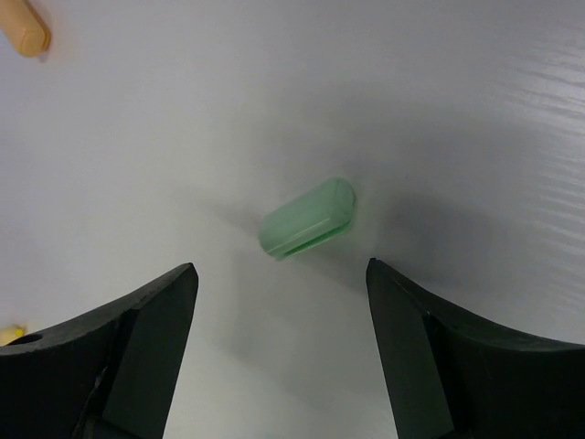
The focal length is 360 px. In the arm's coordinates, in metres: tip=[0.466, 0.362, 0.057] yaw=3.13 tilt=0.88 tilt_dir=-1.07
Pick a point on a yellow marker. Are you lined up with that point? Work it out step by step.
Yellow marker: pixel (23, 26)
Where the gripper would land if it went straight down: (302, 259)
Error right in the image ≈ -0.181 m
Error up in the image ≈ 0.130 m
Image right, in the arm's axes = (cos(yaw), sin(yaw)) = (cos(3.13), sin(3.13)) = (-1.000, 0.012)
Image up, in the arm's axes = (-sin(yaw), cos(yaw)) = (-0.012, -1.000)
Move = error right · image right + error up · image up = -0.181 · (-1.000, 0.012) + 0.130 · (-0.012, -1.000) = (0.179, -0.132) m
Target = tip + move = (0.466, 0.362) + (0.179, -0.132) = (0.645, 0.230) m
Distance to move = √(0.179² + (-0.132)²) = 0.222 m
Lined up (within 0.02 m)? 0.222 ≥ 0.02, so no
